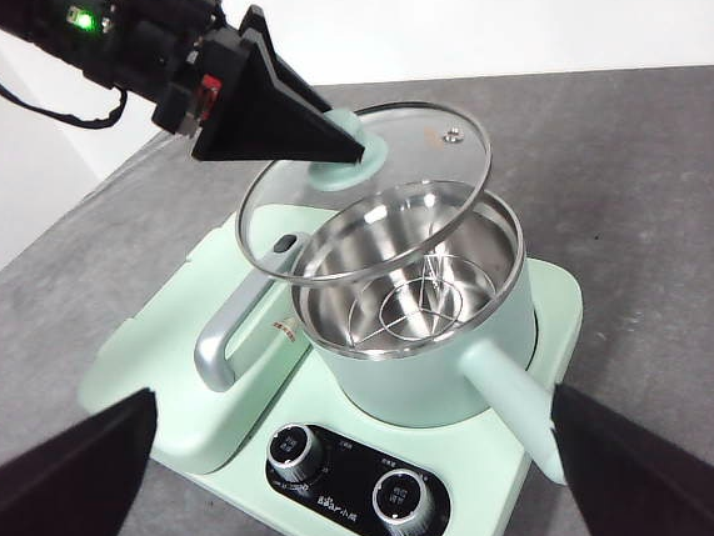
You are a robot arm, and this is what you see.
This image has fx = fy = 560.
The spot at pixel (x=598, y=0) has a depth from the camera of 0.644 m.
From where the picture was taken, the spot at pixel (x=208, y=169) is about 0.862 m away.
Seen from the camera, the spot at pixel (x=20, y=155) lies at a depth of 1.113 m.
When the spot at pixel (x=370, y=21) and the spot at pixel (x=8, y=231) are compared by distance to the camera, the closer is the spot at pixel (x=370, y=21).
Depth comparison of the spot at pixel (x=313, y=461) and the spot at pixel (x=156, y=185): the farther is the spot at pixel (x=156, y=185).
